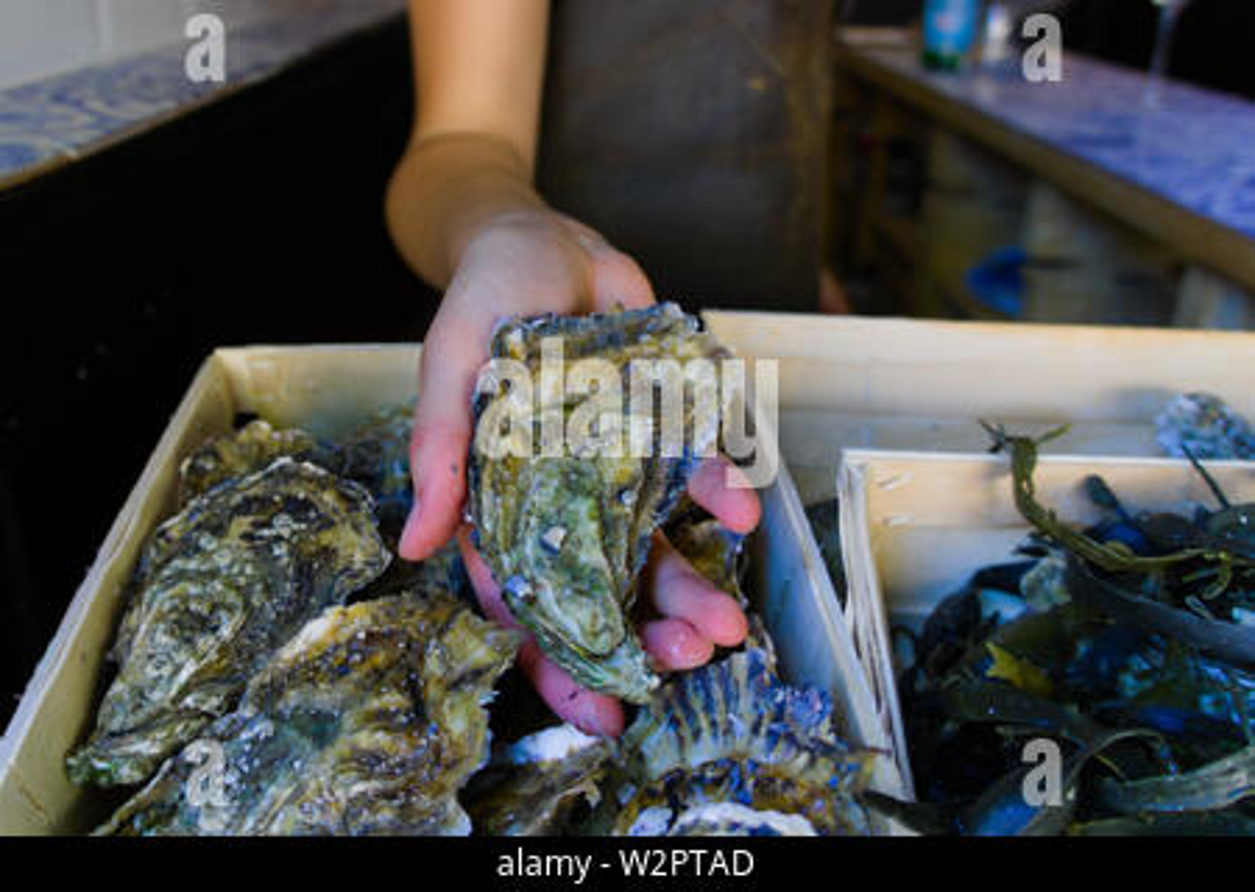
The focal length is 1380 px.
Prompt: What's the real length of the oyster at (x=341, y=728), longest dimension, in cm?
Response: 14.0 cm or so.

